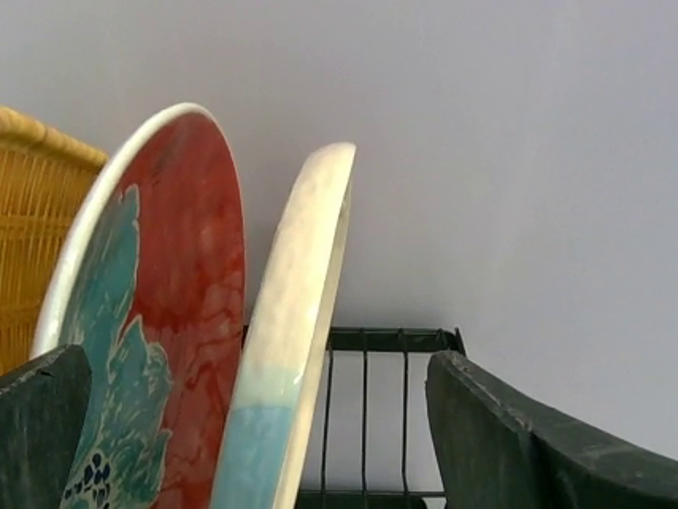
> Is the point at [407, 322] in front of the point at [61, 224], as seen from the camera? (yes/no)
No.
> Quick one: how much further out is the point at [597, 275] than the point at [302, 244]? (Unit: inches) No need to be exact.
From the camera, the point at [597, 275] is more distant than the point at [302, 244] by 7 inches.
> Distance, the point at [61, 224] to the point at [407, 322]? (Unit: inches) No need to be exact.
The point at [61, 224] and the point at [407, 322] sit about 8 inches from each other.
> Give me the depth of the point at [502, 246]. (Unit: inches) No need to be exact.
The distance between the lens and the point at [502, 246] is 13 inches.
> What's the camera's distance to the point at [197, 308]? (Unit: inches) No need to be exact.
The point at [197, 308] appears at a camera distance of 12 inches.
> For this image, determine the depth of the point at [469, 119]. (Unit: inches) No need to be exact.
The point at [469, 119] has a depth from the camera of 11 inches.
